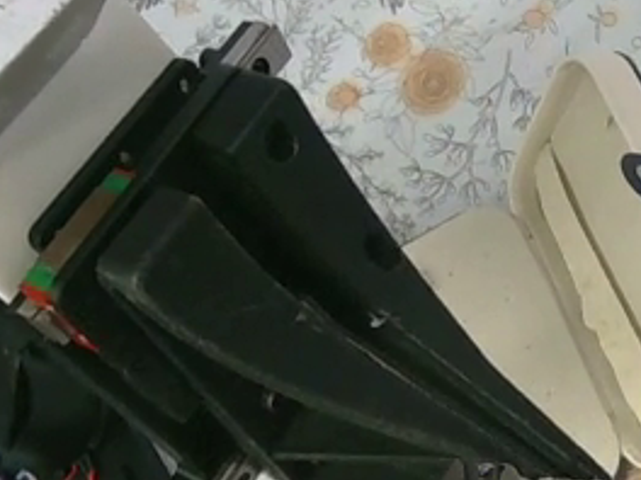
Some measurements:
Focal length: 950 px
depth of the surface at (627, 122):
0.355 m
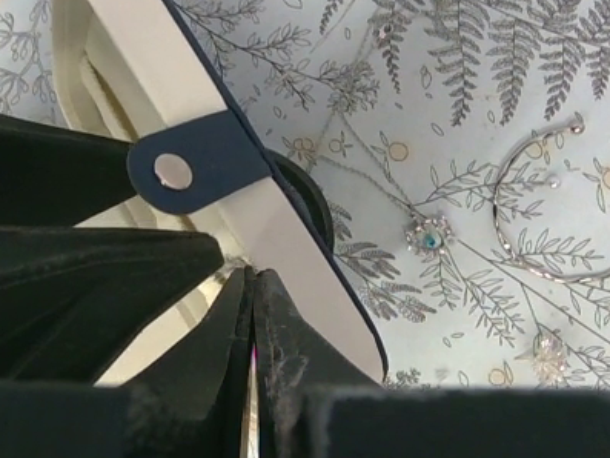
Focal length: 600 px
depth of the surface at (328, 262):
0.164 m
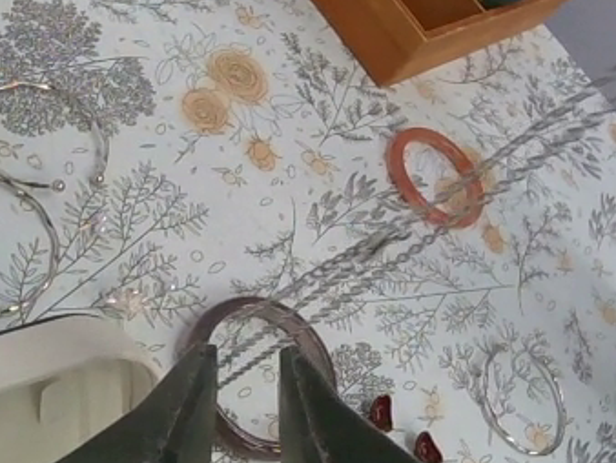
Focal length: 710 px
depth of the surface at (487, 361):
0.411 m
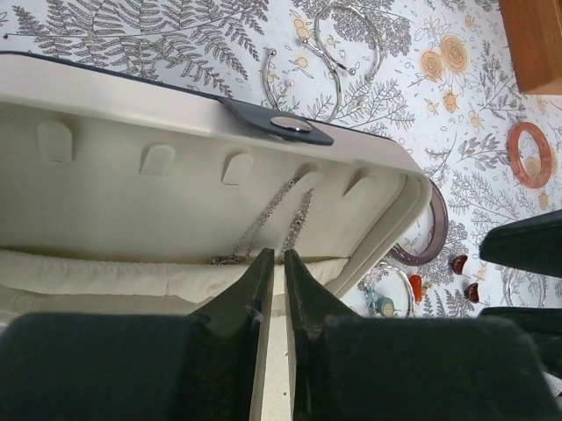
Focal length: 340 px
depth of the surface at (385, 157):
0.119 m
